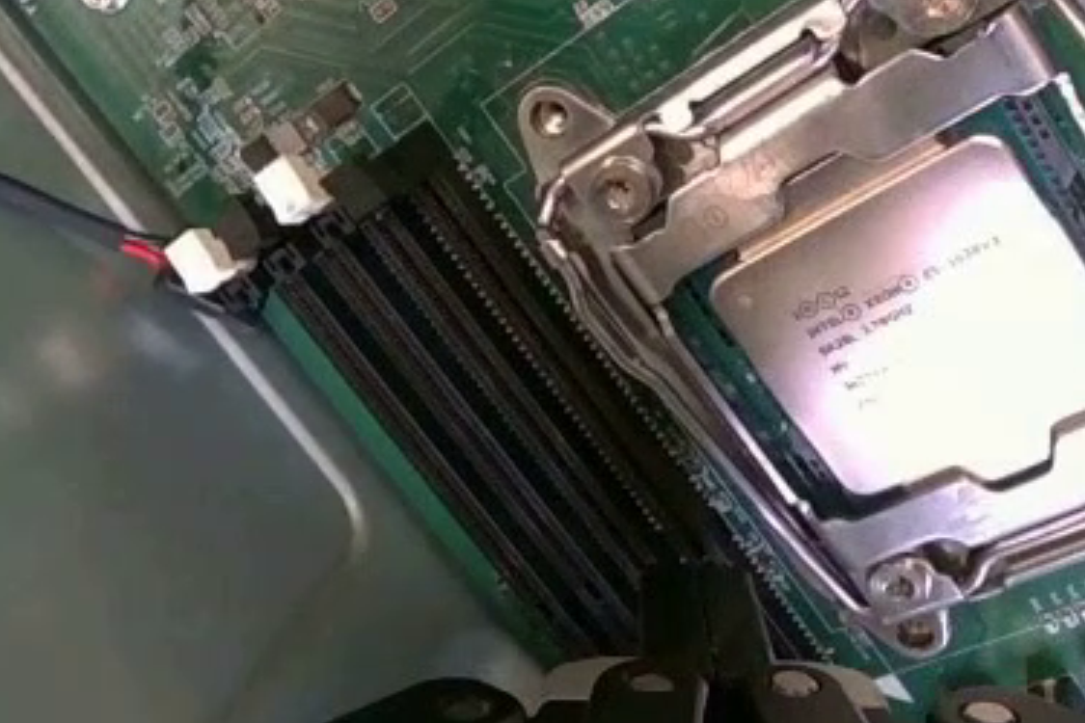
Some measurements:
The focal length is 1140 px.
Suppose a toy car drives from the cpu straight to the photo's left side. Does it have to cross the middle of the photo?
yes
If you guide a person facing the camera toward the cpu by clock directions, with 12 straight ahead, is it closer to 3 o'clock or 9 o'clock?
9 o'clock
